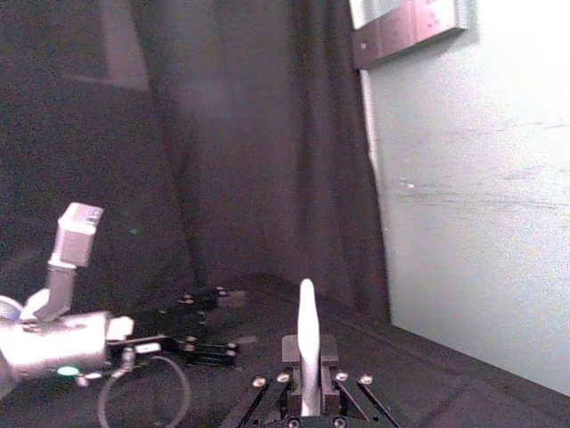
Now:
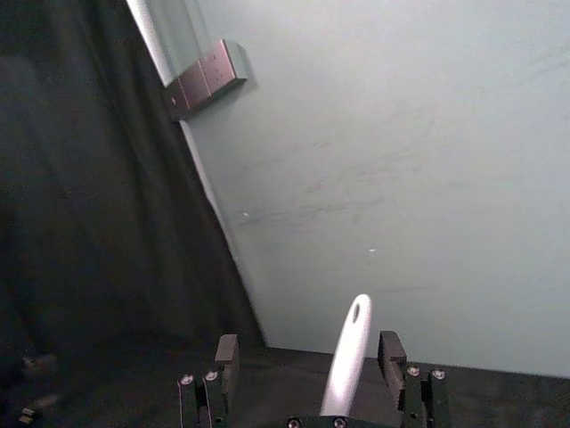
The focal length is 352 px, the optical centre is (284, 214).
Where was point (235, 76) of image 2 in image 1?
[456, 24]
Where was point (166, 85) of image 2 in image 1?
[357, 26]
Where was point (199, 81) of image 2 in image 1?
[404, 26]
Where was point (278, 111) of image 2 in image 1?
[498, 74]
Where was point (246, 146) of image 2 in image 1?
[437, 110]
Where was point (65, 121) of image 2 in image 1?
[253, 53]
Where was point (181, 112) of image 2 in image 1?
[367, 60]
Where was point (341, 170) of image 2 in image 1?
[569, 162]
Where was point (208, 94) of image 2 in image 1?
[411, 42]
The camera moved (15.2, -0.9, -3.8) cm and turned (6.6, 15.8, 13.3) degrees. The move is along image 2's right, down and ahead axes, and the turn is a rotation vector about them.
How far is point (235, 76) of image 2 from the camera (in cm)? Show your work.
Match in image 1: (456, 24)
Lens distortion: small
Without the rotation = (456, 24) rotated by (-6.6, -15.8, -13.3) degrees = (306, 65)
Parallax in x = 306 - 235 = 71 px
Pixels from centre = 306 - 284 = 22 px
Depth = (focal length · move right - pixels from centre · move ahead) / parallax = (352 · 15.2 - 22 · (-3.8)) / 71 = (5350.4 - (-83.6)) / 71 = 5434 / 71 = 76.5 cm
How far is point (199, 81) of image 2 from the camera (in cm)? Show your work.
Match in image 1: (404, 26)
Lens distortion: small
Without the rotation = (404, 26) rotated by (-6.6, -15.8, -13.3) degrees = (263, 71)
Parallax in x = 263 - 199 = 64 px
Pixels from centre = 263 - 284 = -21 px
Depth = (focal length · move right - pixels from centre · move ahead) / parallax = (352 · 15.2 - (-21) · (-3.8)) / 64 = (5350.4 - 79.8) / 64 = 5270.6 / 64 = 82.4 cm
